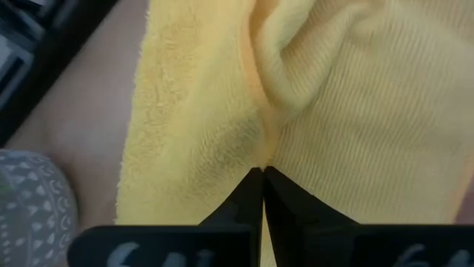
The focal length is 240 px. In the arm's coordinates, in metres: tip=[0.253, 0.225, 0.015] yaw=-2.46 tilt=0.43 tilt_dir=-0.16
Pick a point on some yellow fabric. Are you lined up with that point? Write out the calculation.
Yellow fabric: at (296, 111)
Spot straight below the gripper: (266, 172)
Offset right in the picture ≈ 0.015 m
Offset up in the picture ≈ 0.029 m
Picture right, in the arm's axes = (cos(yaw), sin(yaw)) = (cos(-2.46), sin(-2.46)) = (-0.777, -0.630)
Picture up, in the arm's axes = (-sin(yaw), cos(yaw)) = (0.630, -0.777)
Move = offset right × picture right + offset up × picture up = 0.015 × (-0.777, -0.630) + 0.029 × (0.630, -0.777) = (0.007, -0.032) m
Goal = tip + move = (0.253, 0.225) + (0.007, -0.032) = (0.260, 0.193) m
Length of the move = √(0.007² + (-0.032)²) = 0.033 m
Lined up (within 0.02 m)? 0.033 ≥ 0.02, so no
